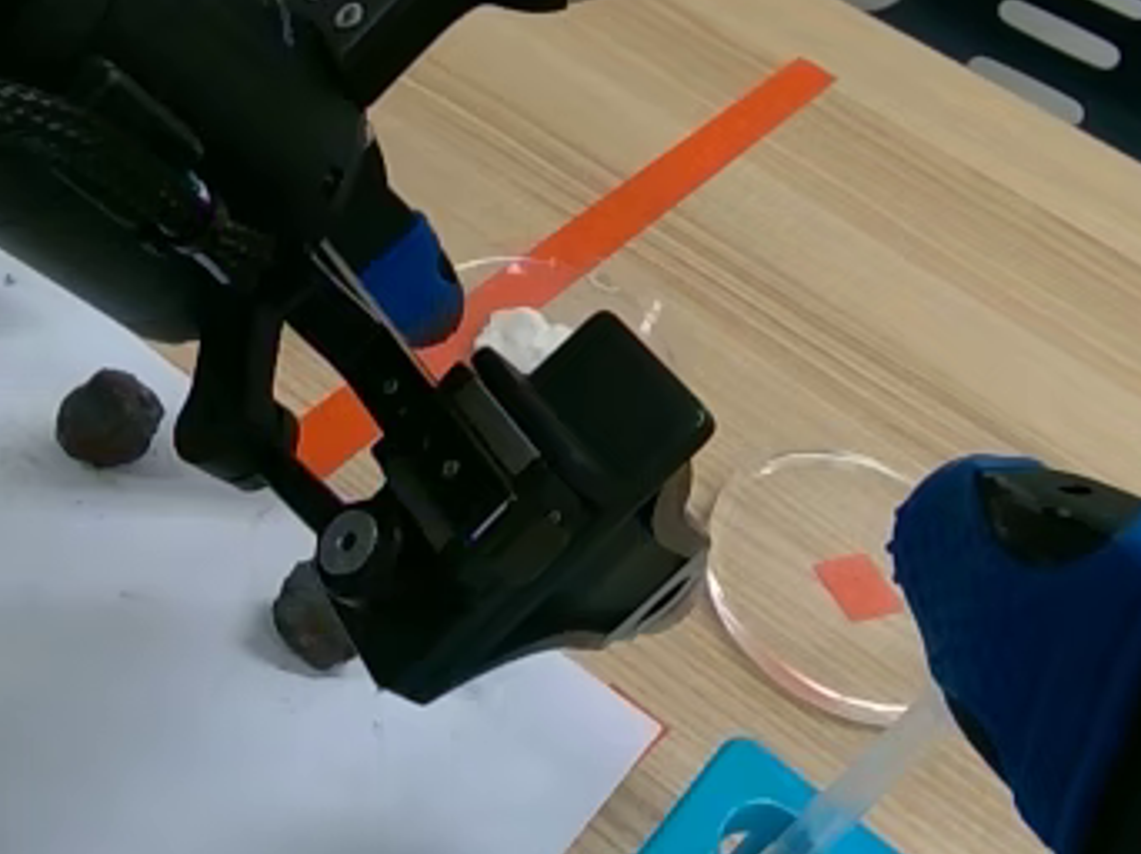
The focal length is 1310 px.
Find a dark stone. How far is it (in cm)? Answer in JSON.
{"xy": [111, 421], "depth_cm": 34.4}
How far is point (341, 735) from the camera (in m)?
0.318
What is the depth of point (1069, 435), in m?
0.439
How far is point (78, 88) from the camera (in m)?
0.171
